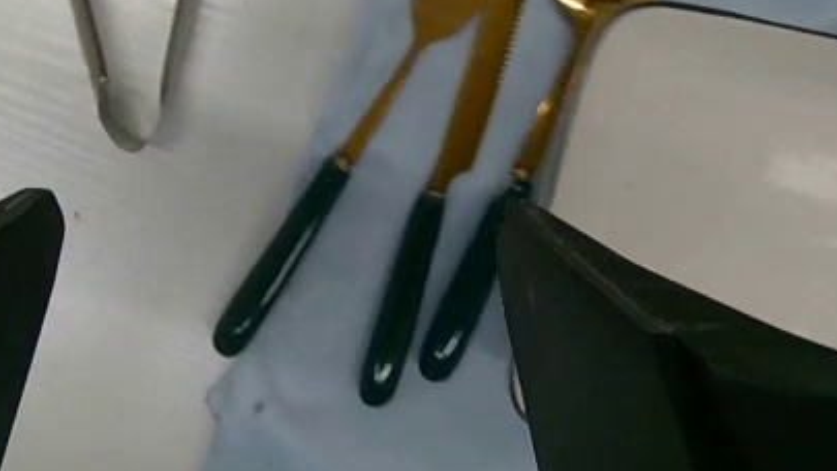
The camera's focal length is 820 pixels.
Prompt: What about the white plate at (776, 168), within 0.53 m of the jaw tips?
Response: yes

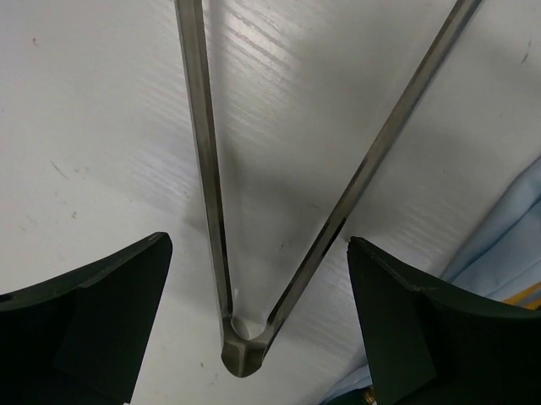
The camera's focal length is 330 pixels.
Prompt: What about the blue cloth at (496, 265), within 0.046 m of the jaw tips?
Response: no

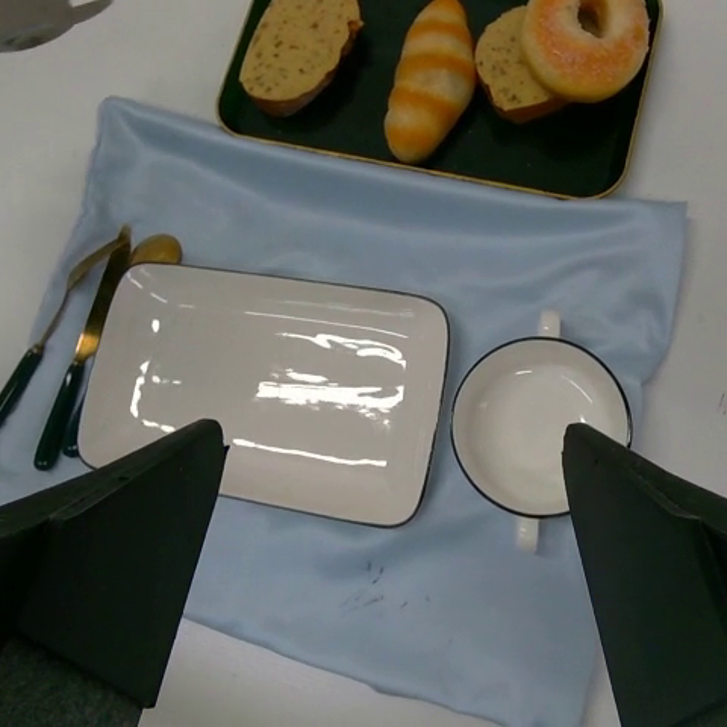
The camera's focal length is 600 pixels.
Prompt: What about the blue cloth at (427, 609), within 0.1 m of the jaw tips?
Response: no

